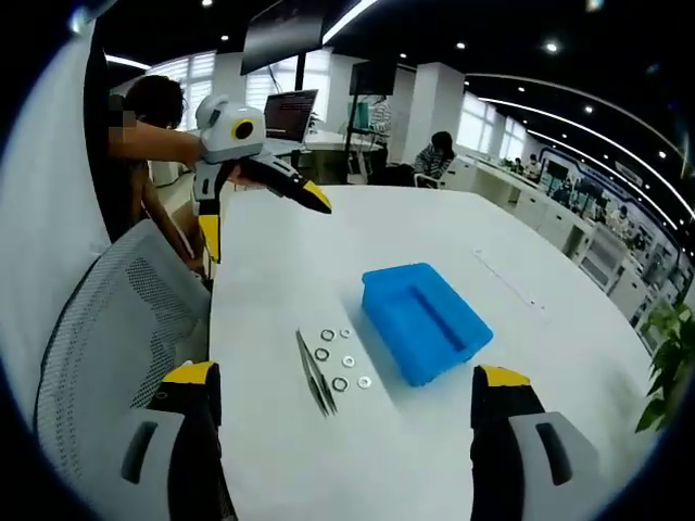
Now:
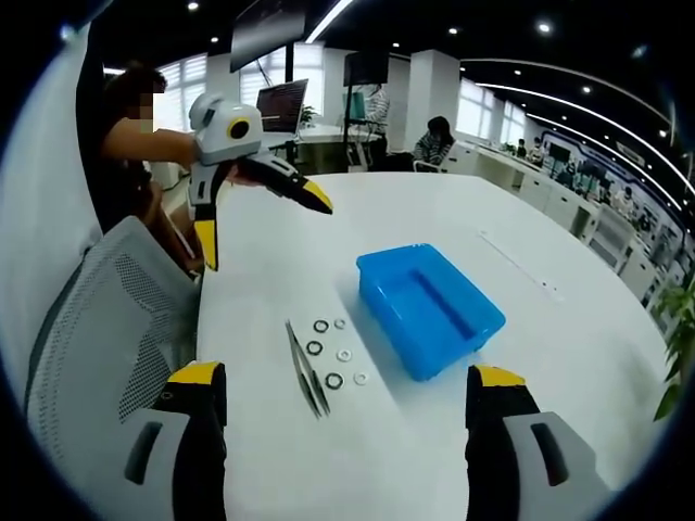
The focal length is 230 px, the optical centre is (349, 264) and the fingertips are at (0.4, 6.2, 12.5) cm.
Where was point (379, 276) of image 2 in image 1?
[381, 291]
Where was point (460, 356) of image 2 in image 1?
[452, 366]
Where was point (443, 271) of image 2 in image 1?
[438, 289]
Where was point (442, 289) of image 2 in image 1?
[437, 305]
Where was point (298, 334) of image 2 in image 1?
[307, 342]
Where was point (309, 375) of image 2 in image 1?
[318, 378]
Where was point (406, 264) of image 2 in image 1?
[405, 281]
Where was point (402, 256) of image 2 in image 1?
[402, 273]
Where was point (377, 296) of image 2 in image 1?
[379, 309]
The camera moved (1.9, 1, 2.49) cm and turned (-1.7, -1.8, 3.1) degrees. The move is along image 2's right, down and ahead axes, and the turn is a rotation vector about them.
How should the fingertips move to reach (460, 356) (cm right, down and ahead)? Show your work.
Match in image 1: (452, 366)
Lens distortion: too large to triangulate
Estimated depth ≈ 18.4 cm
Right of the camera ≈ 10.4 cm
Down from the camera ≈ 8.6 cm
From the fingertips = (right, down, depth) - fingertips = (10.4, 8.6, 18.4) - (0.4, 6.2, 12.5) = (10.0, 2.4, 5.9) cm
Would the fingertips close on that exact spot? no
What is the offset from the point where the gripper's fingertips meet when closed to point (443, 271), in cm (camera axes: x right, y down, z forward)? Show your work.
Match in image 1: (438, 289)
Lens distortion: small
Corrected for the turn = (438, 289) rotated by (1.7, 1.8, -3.1) degrees = (447, 277)
Disparity in y = 277 - 271 = 6 px, too small to triangulate
Estimated depth ≈ 30.3 cm
Right of the camera ≈ 13.2 cm
Down from the camera ≈ 1.1 cm
From the fingertips = (right, down, depth) - fingertips = (13.2, 1.1, 30.3) - (0.4, 6.2, 12.5) = (12.8, -5.1, 17.8) cm
Would the fingertips close on that exact spot? no
